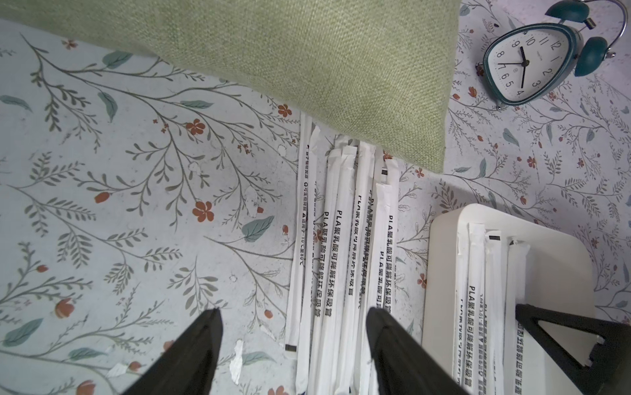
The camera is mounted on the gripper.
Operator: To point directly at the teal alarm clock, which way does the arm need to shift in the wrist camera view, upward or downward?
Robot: The gripper should go up.
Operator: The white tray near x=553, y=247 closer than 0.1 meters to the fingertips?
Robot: no
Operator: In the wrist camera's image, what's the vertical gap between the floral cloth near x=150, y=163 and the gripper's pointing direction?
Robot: 0.025 meters up.
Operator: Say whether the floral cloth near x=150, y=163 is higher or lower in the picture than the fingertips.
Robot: In the picture, the floral cloth near x=150, y=163 appears higher than the fingertips.
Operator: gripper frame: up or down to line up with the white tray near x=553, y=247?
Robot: You'd move down.
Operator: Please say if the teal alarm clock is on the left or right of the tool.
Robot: Should be right.
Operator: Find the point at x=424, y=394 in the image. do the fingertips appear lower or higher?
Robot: In the image, the fingertips appear higher than the point at x=424, y=394.
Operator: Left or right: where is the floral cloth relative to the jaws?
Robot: It's left for the floral cloth.
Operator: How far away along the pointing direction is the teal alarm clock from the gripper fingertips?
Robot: 0.243 meters in the pointing direction.
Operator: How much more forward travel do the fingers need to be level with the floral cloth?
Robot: About 0.120 meters.
